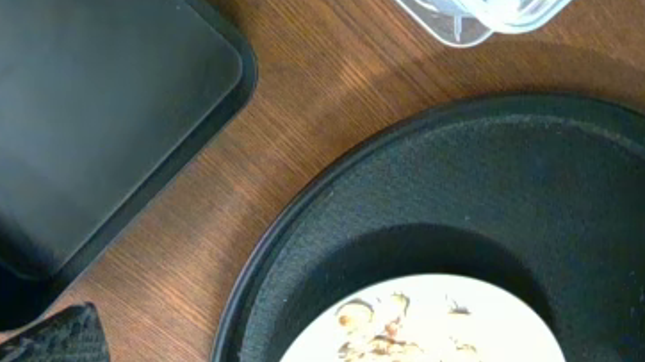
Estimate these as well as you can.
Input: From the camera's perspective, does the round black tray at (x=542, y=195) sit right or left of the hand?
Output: right
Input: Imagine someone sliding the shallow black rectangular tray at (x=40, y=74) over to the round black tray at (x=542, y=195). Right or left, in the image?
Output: right
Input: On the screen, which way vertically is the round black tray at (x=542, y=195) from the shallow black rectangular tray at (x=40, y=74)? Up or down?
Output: down
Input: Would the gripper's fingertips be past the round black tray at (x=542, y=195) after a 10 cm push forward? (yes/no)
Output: no
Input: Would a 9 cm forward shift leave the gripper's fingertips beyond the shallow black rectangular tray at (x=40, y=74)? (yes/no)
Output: no
